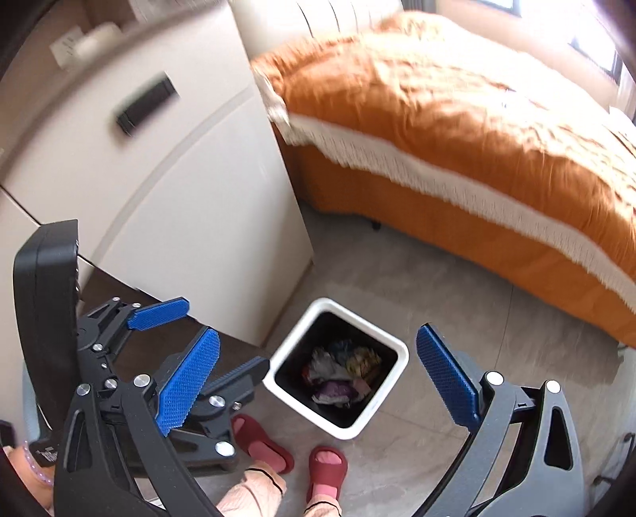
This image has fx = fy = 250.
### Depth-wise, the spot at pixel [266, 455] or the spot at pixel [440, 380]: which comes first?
spot at pixel [440, 380]

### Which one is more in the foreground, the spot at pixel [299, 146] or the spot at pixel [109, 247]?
spot at pixel [109, 247]

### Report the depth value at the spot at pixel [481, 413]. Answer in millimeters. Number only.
54

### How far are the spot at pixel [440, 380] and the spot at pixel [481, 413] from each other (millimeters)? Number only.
28

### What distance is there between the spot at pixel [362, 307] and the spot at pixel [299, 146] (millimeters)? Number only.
500

